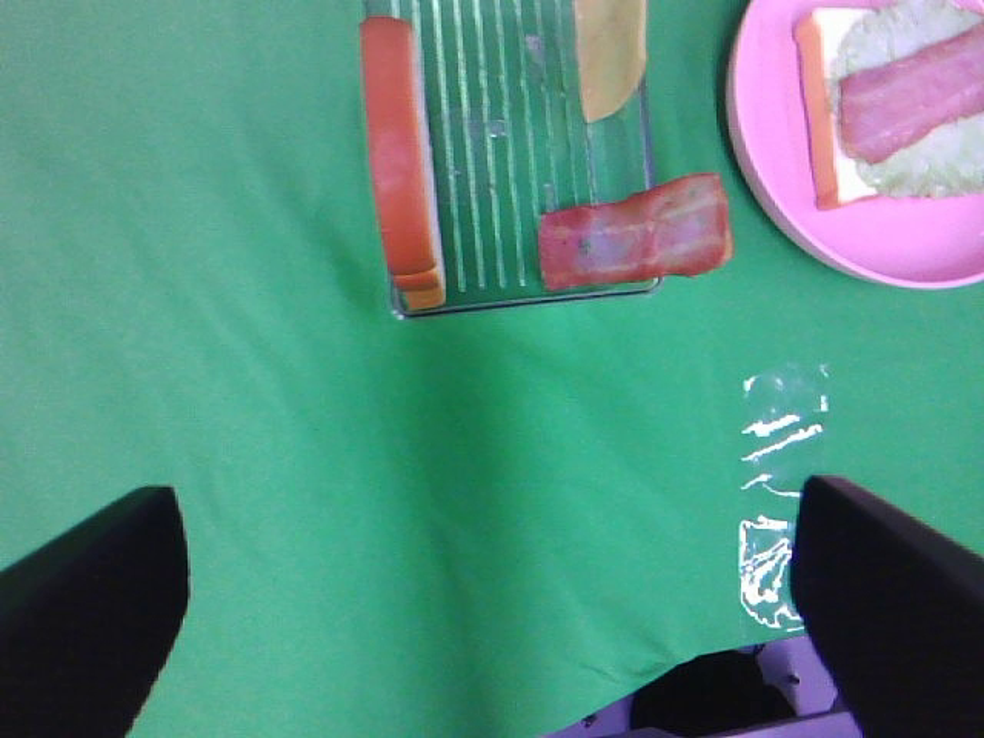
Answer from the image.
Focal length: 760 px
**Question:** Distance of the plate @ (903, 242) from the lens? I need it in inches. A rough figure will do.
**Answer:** 17 inches

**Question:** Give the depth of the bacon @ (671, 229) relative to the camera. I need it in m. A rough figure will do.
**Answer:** 0.35 metres

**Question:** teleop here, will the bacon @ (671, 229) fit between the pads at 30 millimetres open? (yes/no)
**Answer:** No

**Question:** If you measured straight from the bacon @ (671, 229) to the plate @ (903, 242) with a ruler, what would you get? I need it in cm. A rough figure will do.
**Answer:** 17 centimetres

